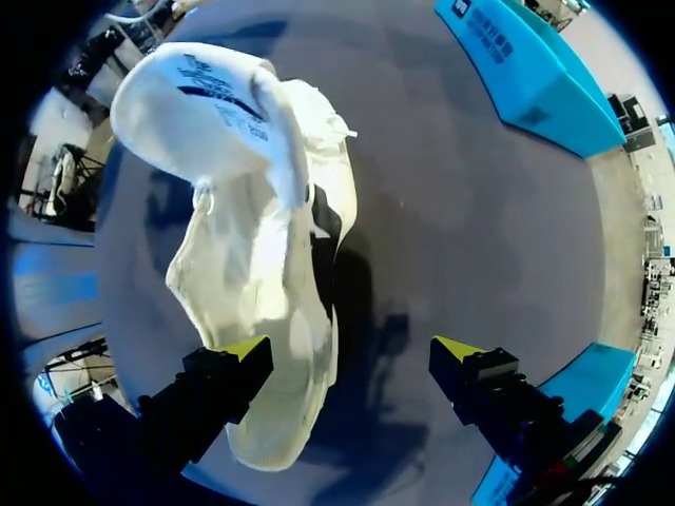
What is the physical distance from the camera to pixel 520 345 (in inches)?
8.39

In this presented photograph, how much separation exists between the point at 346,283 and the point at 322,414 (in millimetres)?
149

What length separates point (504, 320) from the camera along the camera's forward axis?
0.21m

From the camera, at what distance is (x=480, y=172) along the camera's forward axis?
210mm

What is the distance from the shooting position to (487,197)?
0.690ft

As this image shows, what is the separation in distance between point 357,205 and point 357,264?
2.12 inches

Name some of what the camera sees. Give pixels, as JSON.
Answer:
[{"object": "shoe", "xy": [254, 265]}]

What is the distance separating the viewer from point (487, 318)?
0.684ft

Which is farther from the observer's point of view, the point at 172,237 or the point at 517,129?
the point at 517,129

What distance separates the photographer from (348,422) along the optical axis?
19.6 centimetres

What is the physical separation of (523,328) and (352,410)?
233 mm

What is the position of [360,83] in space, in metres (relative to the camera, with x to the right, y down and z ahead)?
(0.009, -0.206, 0.201)

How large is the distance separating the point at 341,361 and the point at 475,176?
24.2cm

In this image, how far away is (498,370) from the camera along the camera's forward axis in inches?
2.37

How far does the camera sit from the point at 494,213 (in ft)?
0.69

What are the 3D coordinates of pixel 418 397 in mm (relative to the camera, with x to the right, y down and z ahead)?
(72, 152, 201)
